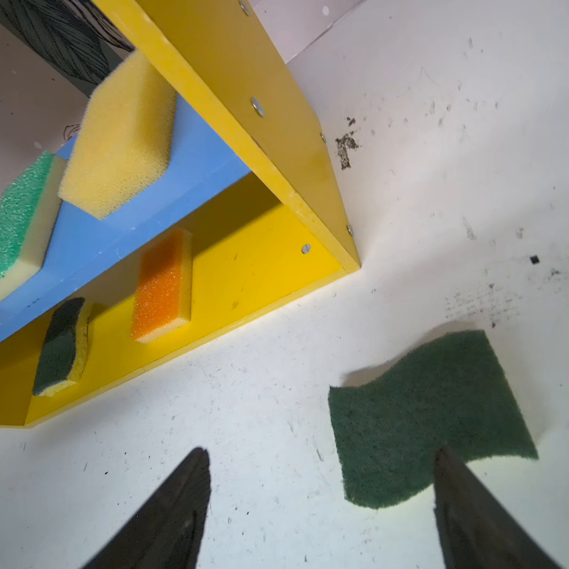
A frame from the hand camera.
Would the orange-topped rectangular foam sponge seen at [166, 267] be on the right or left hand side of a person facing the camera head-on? Right.
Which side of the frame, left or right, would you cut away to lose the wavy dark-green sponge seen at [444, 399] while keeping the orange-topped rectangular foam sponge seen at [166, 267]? Right.
